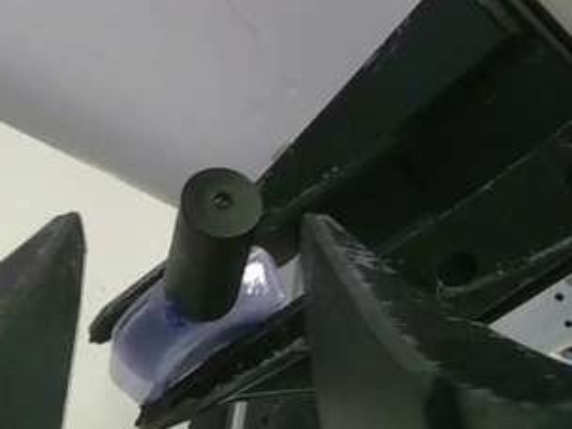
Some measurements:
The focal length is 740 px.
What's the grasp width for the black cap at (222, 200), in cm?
1.4 cm.
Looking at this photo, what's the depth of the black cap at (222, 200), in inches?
5.2 in.
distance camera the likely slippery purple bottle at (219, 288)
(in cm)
14.5 cm.
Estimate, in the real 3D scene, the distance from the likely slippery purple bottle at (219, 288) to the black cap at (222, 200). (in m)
0.022 m.
